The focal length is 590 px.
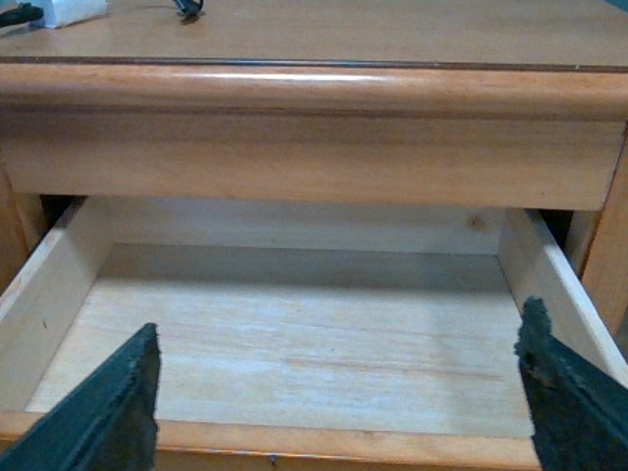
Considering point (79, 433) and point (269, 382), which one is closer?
point (79, 433)

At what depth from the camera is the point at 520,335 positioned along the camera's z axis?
0.339 ft

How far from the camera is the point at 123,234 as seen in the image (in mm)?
515

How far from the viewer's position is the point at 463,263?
0.508m

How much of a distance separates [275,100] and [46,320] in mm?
213

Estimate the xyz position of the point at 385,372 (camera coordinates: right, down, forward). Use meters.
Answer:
(0.047, 0.092, 0.406)

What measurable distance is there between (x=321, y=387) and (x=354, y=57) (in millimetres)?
210

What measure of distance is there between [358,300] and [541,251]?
13.8cm

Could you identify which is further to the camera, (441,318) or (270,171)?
(441,318)

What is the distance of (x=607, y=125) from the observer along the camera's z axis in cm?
34.3

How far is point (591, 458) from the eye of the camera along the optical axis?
0.083 m

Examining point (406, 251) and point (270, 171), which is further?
point (406, 251)

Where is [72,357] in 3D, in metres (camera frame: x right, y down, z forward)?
(-0.167, 0.084, 0.402)

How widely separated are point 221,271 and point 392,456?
29.0 cm

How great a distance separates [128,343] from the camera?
0.303ft

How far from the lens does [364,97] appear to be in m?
0.322

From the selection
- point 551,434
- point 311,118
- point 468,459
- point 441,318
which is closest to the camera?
point 551,434

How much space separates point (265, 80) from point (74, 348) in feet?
0.767

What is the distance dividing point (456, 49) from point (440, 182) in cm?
7.9

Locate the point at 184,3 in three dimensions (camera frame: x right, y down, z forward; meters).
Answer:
(-0.089, -0.160, 0.395)

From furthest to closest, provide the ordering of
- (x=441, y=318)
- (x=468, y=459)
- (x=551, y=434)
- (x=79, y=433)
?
1. (x=441, y=318)
2. (x=468, y=459)
3. (x=551, y=434)
4. (x=79, y=433)

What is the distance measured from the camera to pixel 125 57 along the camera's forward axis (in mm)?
327

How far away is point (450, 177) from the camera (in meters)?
0.363
